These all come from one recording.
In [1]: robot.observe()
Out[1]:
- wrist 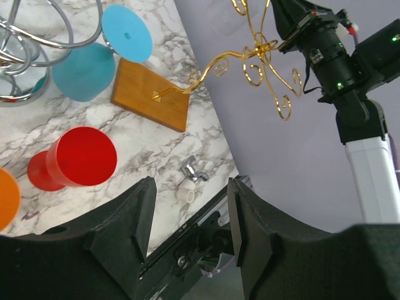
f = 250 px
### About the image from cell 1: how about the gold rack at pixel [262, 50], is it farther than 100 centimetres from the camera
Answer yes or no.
No

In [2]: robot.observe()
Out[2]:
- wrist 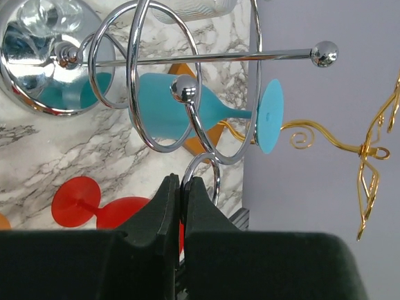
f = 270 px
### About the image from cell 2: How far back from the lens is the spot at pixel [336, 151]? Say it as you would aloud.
Sixty-nine centimetres

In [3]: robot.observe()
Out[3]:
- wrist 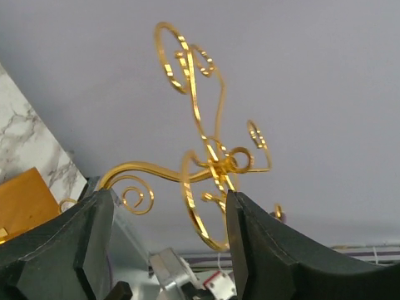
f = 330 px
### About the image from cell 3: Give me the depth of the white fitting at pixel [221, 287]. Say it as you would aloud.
Twenty-six centimetres

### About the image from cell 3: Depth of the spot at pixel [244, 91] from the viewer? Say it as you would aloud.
Forty-nine centimetres

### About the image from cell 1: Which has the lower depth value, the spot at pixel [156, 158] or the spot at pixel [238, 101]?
The spot at pixel [156, 158]

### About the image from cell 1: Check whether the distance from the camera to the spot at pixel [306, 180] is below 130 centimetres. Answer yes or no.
Yes

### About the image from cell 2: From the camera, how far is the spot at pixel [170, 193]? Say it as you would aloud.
Eleven centimetres

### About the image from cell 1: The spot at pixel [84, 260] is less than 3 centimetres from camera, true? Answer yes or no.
No

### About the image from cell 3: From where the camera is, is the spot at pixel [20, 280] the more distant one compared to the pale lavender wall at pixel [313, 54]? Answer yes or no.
No

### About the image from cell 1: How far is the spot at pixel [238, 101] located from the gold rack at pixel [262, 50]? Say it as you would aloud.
Thirty-seven centimetres

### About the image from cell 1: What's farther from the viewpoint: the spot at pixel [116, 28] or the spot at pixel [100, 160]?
The spot at pixel [100, 160]

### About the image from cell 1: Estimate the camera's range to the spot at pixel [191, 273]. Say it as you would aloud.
Sixty-four centimetres

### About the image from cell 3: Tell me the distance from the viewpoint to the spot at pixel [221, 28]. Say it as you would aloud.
Forty-three centimetres

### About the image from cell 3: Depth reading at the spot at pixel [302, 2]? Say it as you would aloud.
Forty centimetres

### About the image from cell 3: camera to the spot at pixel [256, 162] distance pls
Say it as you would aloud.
Fifty-nine centimetres

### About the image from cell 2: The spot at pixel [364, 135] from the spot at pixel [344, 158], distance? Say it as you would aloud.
Seven centimetres

